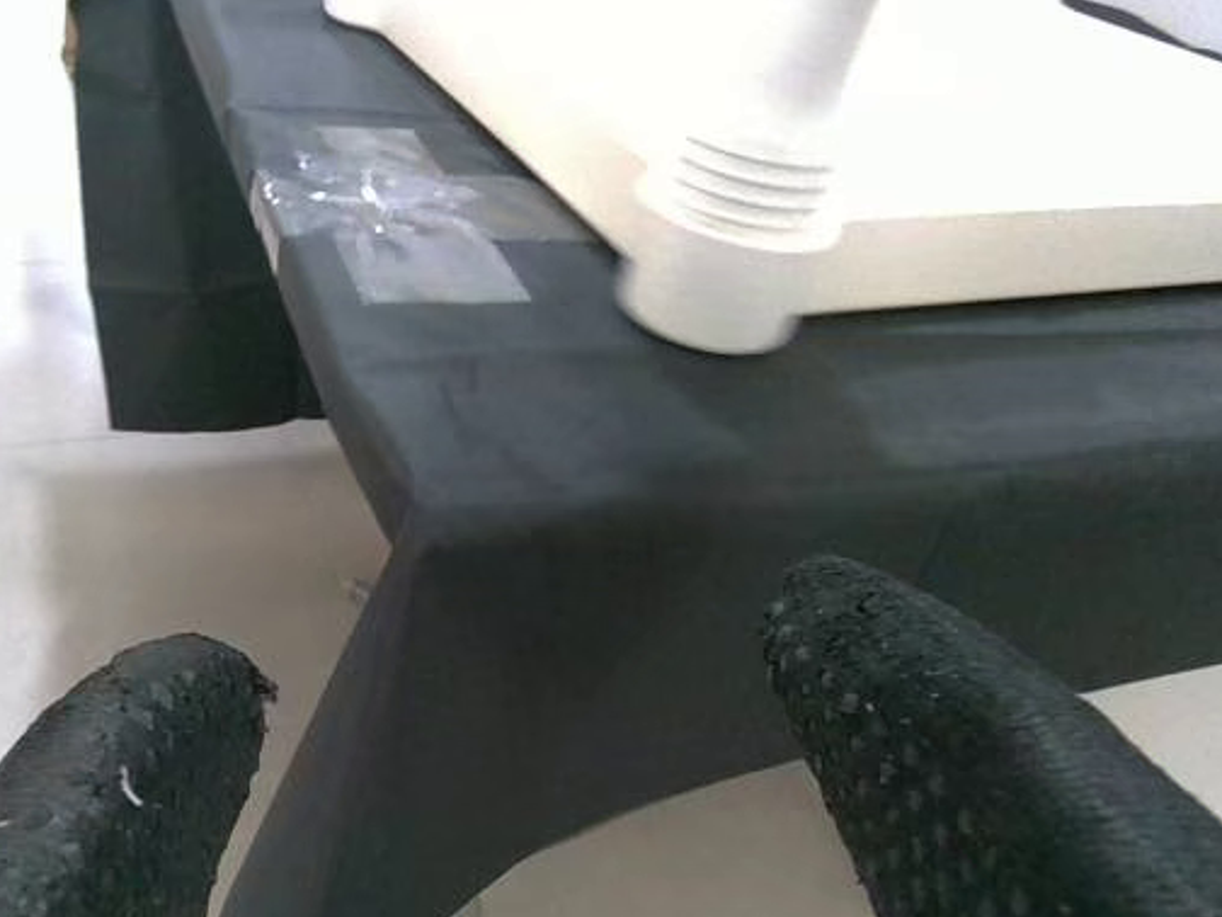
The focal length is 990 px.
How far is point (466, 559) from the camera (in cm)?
24.8
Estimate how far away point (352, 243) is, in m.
0.348
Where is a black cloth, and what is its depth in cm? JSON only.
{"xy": [1026, 855], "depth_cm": 6.4}
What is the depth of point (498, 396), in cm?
28.5
